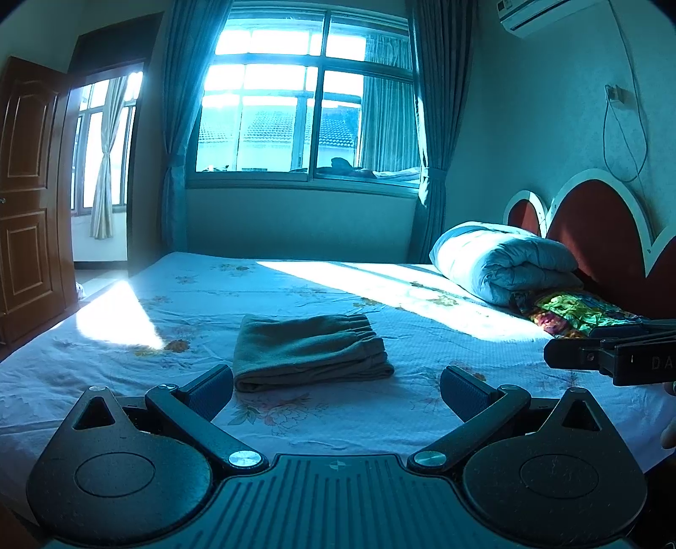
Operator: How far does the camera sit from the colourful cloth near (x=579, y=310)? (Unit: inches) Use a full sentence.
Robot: From the lens, the colourful cloth near (x=579, y=310) is about 32 inches away.
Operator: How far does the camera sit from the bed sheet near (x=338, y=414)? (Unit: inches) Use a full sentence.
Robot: From the lens, the bed sheet near (x=338, y=414) is about 18 inches away.
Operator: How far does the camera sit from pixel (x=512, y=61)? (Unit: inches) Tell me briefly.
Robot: From the lens, pixel (x=512, y=61) is about 55 inches away.
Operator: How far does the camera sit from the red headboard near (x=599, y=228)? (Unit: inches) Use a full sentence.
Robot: From the lens, the red headboard near (x=599, y=228) is about 39 inches away.
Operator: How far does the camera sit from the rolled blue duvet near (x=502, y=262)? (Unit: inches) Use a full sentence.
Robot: From the lens, the rolled blue duvet near (x=502, y=262) is about 41 inches away.
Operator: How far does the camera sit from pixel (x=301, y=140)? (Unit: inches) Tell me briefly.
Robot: From the lens, pixel (x=301, y=140) is about 81 inches away.
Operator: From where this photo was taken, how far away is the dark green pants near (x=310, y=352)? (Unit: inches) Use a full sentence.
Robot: By my estimate, the dark green pants near (x=310, y=352) are 23 inches from the camera.
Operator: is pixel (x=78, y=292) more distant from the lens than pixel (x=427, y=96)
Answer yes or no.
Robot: Yes
